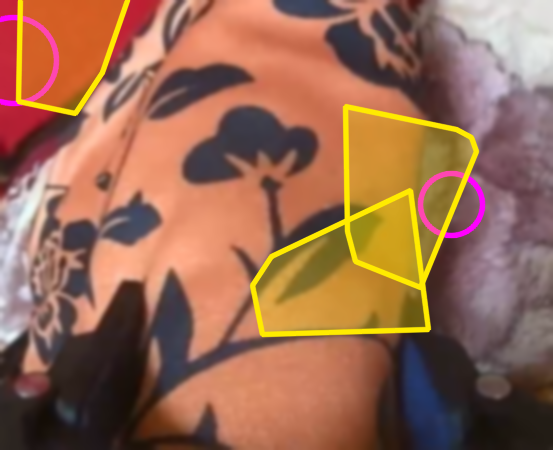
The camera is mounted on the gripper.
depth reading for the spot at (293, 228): 4.0 in
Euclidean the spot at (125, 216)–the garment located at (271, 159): 1.6 in
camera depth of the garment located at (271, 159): 4.2 in
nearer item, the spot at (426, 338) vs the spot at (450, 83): the spot at (426, 338)
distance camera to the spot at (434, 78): 6.7 in
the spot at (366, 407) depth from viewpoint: 3.5 in
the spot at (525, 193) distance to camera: 5.0 in
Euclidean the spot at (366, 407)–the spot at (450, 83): 4.9 in
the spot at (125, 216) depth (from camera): 4.7 in
